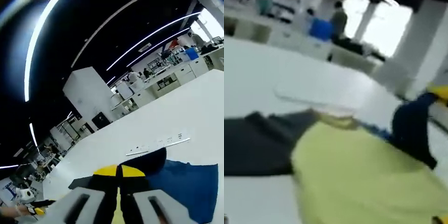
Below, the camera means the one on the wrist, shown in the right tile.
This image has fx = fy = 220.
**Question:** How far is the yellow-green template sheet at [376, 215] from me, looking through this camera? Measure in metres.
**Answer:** 0.26

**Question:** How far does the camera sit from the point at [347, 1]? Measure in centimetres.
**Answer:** 626

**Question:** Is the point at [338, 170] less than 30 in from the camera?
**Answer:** yes

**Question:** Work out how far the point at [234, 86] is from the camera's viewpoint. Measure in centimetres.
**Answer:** 44

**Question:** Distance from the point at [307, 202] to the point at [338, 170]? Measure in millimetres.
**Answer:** 94

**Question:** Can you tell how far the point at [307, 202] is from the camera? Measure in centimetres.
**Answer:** 24

